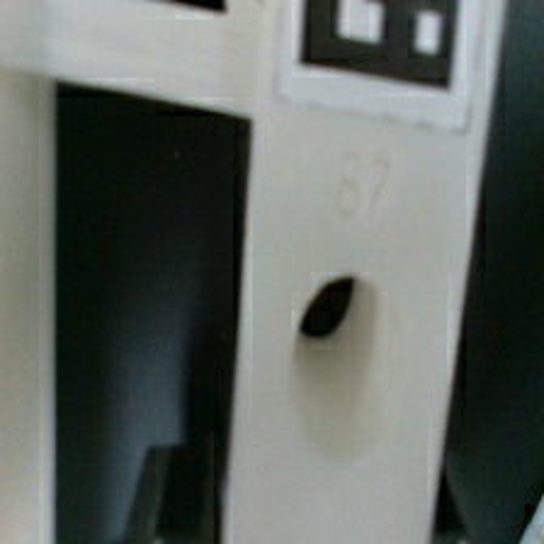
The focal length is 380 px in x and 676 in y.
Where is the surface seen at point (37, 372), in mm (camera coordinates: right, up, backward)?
(-46, -11, -74)

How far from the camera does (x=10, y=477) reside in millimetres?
68

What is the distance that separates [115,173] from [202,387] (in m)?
0.031

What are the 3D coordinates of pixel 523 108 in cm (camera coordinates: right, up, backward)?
(5.1, 1.8, -7.9)

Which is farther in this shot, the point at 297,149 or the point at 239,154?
the point at 239,154

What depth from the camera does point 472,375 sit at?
0.086 m

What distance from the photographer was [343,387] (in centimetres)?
6.7

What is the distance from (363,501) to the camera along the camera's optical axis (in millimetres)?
57

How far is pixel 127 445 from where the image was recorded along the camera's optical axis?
0.278ft

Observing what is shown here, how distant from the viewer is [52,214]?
0.077 metres

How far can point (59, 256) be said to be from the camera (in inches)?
3.12

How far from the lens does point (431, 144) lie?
0.050m

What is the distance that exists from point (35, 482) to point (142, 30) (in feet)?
0.177

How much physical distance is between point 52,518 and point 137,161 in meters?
0.047

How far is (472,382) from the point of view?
0.086 metres

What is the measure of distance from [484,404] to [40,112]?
0.098 metres

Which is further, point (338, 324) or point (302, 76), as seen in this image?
point (338, 324)

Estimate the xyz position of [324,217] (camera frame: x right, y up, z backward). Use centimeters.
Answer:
(0.7, 0.4, -5.1)

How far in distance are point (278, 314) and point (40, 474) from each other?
5.6 cm

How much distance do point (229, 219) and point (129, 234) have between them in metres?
0.021
